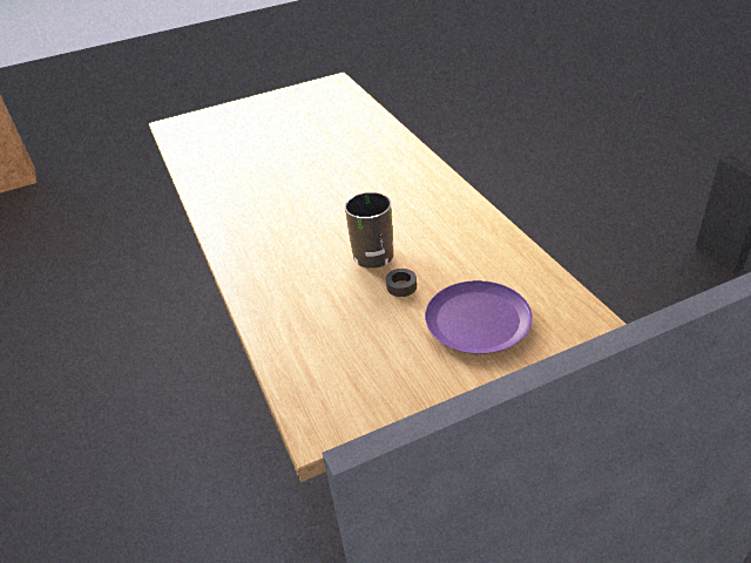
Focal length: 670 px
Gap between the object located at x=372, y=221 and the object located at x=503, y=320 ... 12.6 cm
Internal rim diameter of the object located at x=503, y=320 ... 16.0 cm
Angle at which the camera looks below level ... 40°
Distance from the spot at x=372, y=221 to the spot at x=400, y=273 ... 10.1 cm
